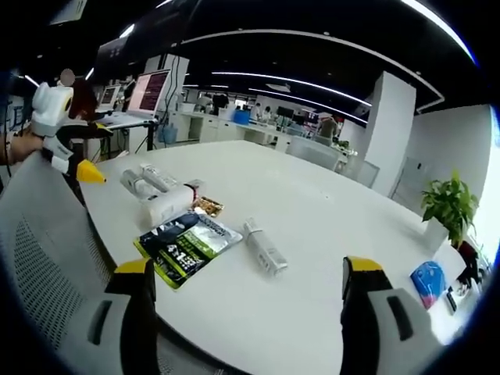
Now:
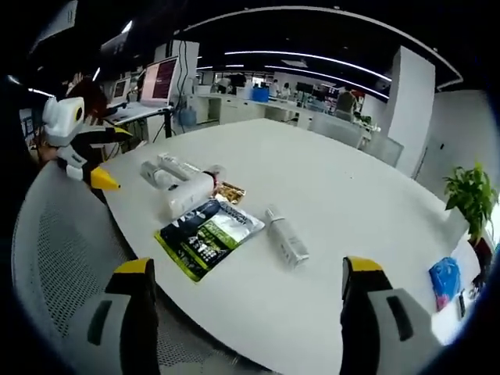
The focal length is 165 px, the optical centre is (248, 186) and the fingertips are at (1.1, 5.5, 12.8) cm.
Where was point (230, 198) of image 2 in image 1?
[209, 212]
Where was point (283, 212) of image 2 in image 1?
[261, 226]
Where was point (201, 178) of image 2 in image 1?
[182, 190]
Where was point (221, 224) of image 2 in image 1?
[200, 235]
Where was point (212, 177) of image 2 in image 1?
[193, 190]
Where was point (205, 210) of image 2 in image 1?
[184, 221]
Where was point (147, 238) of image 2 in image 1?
[126, 244]
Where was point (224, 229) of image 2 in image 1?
[203, 239]
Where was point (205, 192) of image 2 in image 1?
[184, 204]
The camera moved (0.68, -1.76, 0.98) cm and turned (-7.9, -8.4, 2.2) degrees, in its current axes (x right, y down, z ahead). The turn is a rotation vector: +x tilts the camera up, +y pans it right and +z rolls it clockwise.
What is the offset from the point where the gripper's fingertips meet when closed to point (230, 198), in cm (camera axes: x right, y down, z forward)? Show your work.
Match in image 1: (209, 212)
Lens distortion: small
Without the rotation = (209, 212) rotated by (7.9, 8.4, -2.2) degrees = (235, 190)
Parallax in y = 190 - 198 = -8 px, too small to triangulate
Depth ≈ 34.2 cm
Right of the camera = (x - centre x) × depth / focal length = (230 - 248) × 34.2 / 165 = -3.7 cm
Down from the camera = (y - centre y) × depth / focal length = (198 - 186) × 34.2 / 165 = 2.5 cm
From the fingertips = (right, down, depth) - fingertips = (-3.7, 2.5, 34.2) - (1.1, 5.5, 12.8) = (-4.8, -3.0, 21.4) cm
Between the fingers? no
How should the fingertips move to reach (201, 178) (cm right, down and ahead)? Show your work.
Match in image 1: (182, 190)
Lens distortion: small
Without the rotation = (182, 190) rotated by (7.9, 8.4, -2.2) degrees = (208, 169)
Parallax in y = 169 - 178 = -9 px, too small to triangulate
Depth ≈ 32.9 cm
Right of the camera ≈ -9.6 cm
Down from the camera ≈ -1.7 cm
From the fingertips = (right, down, depth) - fingertips = (-9.6, -1.7, 32.9) - (1.1, 5.5, 12.8) = (-10.7, -7.2, 20.1) cm
Between the fingers? no
